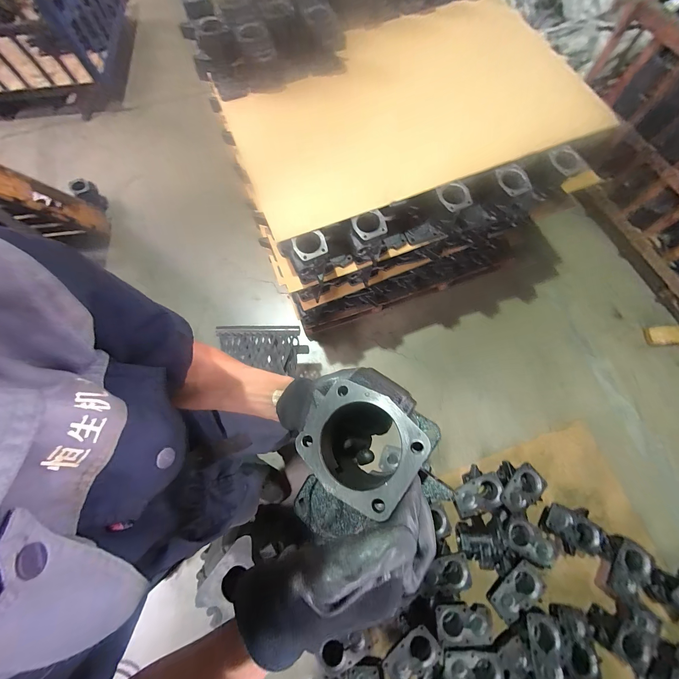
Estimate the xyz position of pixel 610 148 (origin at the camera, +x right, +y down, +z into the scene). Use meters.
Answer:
(1.216, -0.860, 1.281)

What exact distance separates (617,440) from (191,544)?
5.522ft

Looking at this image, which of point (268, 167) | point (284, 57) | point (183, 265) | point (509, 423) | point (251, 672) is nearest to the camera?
point (251, 672)

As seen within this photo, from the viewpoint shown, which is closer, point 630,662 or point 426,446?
point 426,446

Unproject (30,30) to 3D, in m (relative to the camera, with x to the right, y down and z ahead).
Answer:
(-1.665, -1.665, 1.533)

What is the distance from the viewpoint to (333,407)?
26.4cm

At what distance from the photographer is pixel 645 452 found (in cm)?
125.4

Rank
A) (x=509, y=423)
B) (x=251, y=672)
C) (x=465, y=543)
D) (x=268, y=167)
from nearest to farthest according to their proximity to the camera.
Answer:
1. (x=251, y=672)
2. (x=465, y=543)
3. (x=509, y=423)
4. (x=268, y=167)

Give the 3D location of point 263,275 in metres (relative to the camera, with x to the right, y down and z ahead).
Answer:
(-0.384, -0.324, 1.443)

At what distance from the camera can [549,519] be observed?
3.406 feet

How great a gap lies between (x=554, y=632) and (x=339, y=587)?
1.33 meters

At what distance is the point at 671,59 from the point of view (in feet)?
3.45

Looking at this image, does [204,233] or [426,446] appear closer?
[426,446]

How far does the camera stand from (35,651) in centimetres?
13.1

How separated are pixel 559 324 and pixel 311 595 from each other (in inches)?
64.33

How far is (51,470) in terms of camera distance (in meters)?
0.17

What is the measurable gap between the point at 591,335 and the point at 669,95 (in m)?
0.96

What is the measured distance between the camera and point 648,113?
115.2 cm

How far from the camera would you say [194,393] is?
364mm

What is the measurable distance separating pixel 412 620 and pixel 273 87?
6.289 ft

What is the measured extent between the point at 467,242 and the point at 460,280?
0.34 metres

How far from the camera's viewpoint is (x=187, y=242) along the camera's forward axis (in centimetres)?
158.7
